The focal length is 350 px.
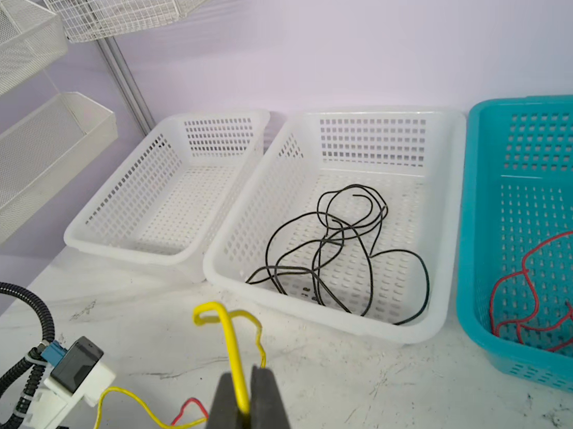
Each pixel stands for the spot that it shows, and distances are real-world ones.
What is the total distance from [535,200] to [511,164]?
57mm

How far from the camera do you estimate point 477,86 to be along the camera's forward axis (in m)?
0.52

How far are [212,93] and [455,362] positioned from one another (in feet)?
1.97

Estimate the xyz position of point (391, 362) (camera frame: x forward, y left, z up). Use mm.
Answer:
(416, -112, -151)

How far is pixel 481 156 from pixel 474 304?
218 mm

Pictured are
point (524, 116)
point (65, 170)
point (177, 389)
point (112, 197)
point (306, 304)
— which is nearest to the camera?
point (306, 304)

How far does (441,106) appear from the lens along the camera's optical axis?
21.95 inches

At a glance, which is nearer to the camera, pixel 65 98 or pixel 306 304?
pixel 306 304

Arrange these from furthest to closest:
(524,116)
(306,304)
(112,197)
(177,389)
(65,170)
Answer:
1. (112,197)
2. (65,170)
3. (524,116)
4. (177,389)
5. (306,304)

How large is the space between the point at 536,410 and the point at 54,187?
684 millimetres

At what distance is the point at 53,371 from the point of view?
0.27 m

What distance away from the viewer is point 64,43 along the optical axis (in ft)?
1.72

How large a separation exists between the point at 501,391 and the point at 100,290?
0.56m

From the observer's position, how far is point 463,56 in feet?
1.63

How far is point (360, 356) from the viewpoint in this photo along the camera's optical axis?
1.398 feet

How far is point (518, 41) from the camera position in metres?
0.46

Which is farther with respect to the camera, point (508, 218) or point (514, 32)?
point (508, 218)

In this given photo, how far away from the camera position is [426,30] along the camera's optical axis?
490 millimetres

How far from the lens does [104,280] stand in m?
0.59

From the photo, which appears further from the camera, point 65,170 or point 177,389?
point 65,170

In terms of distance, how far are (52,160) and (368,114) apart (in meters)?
0.60

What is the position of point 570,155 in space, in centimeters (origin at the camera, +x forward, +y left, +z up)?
(51.0, -37.1, 7.5)

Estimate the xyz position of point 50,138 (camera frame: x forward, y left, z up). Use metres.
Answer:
(0.629, 0.467, 0.140)
